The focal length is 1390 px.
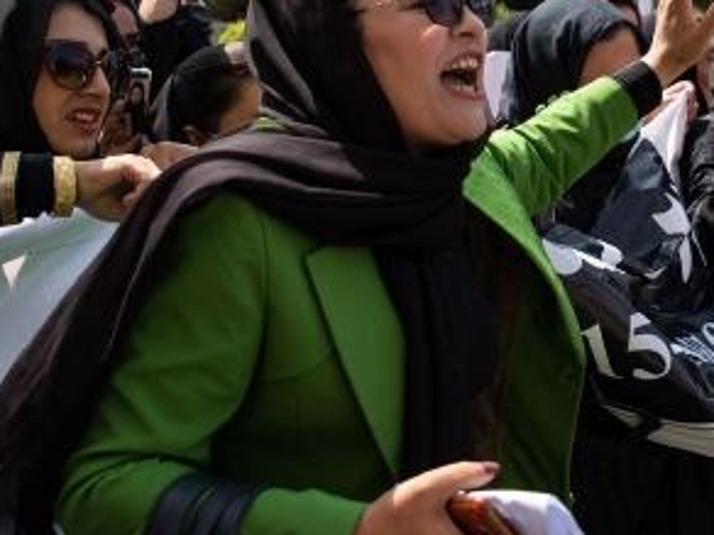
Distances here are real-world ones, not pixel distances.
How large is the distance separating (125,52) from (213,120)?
2.11 feet

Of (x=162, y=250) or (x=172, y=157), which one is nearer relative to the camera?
(x=162, y=250)

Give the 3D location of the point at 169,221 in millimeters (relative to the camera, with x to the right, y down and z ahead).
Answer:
(-238, -61, 1814)

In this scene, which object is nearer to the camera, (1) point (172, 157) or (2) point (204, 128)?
(1) point (172, 157)

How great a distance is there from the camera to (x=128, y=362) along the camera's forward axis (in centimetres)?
182

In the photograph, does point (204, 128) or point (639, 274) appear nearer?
point (639, 274)

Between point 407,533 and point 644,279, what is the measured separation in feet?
4.39

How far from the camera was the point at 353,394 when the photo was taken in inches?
73.1

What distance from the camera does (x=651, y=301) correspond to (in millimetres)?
2791

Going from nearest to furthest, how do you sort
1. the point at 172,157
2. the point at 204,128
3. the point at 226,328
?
the point at 226,328 → the point at 172,157 → the point at 204,128

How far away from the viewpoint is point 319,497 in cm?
171

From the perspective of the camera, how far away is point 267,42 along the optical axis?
2.06m

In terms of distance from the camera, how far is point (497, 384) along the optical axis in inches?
85.2

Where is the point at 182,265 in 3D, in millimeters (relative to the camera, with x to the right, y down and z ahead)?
(-224, -4, 1836)

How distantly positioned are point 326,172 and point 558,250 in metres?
0.81

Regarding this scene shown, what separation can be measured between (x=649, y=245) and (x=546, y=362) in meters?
0.78

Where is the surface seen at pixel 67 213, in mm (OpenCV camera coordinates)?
(-470, -90, 2331)

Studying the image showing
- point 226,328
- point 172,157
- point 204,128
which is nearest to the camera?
point 226,328

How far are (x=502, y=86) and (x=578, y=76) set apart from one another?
1.75ft

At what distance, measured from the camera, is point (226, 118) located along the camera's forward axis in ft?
10.9

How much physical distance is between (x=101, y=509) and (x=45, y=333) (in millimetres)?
276

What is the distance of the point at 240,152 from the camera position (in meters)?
1.88

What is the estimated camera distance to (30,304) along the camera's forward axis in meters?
2.49
